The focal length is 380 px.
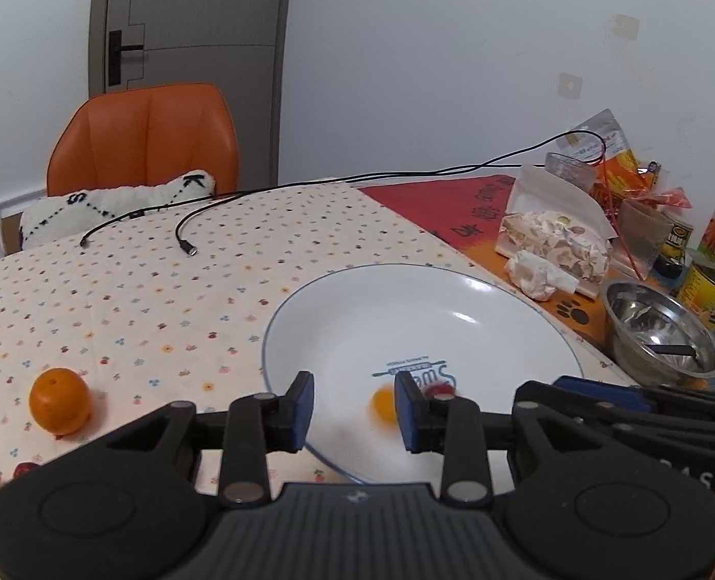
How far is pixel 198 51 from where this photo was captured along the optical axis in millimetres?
1288

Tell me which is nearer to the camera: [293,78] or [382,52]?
[382,52]

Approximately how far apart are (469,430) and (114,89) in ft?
5.571

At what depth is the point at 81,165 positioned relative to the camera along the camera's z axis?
2.194 feet

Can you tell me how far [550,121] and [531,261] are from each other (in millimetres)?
577

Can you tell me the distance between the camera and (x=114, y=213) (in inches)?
26.12

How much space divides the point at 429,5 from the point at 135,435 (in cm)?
118.5

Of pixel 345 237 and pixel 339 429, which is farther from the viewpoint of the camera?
pixel 345 237

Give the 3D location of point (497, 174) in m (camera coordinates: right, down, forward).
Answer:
(0.326, -0.269, 0.816)

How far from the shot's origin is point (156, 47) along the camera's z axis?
1167 millimetres

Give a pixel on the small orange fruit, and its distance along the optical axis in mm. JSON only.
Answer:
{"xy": [383, 402], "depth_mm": 231}

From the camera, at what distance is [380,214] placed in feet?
1.649

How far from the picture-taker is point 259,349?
269 millimetres

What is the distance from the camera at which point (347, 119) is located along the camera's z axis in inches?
50.96

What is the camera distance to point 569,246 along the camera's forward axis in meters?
0.378

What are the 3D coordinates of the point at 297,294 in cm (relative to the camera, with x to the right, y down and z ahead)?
(-4.2, 0.3, 26.3)

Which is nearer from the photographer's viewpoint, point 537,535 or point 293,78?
point 537,535

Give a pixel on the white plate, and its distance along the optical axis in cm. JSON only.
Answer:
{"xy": [488, 307], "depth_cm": 29.4}

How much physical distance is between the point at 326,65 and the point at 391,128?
456mm
